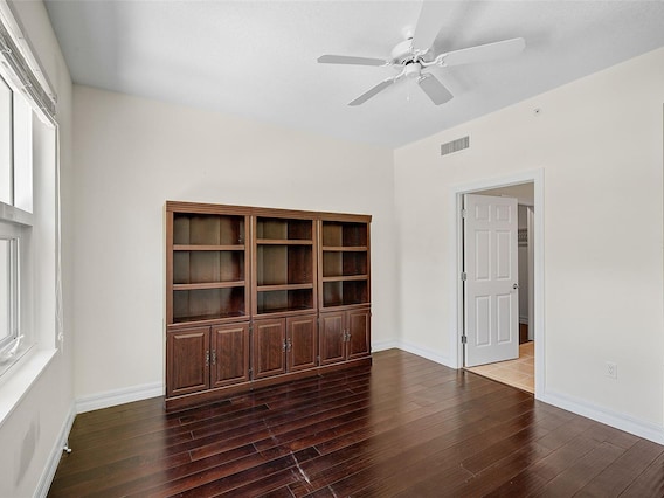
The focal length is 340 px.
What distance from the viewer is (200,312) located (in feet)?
11.2

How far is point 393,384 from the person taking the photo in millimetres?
3522

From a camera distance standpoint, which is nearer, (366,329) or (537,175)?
(537,175)

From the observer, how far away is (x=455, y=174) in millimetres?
4005

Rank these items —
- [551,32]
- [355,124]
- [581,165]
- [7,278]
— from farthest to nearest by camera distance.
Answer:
1. [355,124]
2. [581,165]
3. [551,32]
4. [7,278]

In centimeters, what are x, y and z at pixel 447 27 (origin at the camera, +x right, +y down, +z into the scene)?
(73, -141, 219)

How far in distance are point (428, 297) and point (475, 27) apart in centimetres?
298

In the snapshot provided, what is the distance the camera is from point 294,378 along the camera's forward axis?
3.55 m

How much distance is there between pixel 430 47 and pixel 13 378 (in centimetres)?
292

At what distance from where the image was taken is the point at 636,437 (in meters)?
2.52

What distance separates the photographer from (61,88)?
2.46 meters

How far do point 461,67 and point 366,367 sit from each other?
3.14 meters

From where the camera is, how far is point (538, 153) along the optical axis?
319 centimetres

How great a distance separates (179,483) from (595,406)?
3.13 m

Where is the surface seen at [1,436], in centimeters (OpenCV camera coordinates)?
(-131, 74, 136)

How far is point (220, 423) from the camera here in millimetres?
2716

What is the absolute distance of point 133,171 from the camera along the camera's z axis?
3.18 metres

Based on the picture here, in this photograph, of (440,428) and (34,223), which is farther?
(440,428)

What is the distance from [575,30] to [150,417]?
4.20 meters

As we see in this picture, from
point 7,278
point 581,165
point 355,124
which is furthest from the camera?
point 355,124

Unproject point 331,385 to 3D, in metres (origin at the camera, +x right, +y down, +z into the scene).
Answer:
(-0.01, 1.37, 3.47)

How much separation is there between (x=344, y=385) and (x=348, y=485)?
1483mm

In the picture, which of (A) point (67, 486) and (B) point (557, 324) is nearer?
(A) point (67, 486)
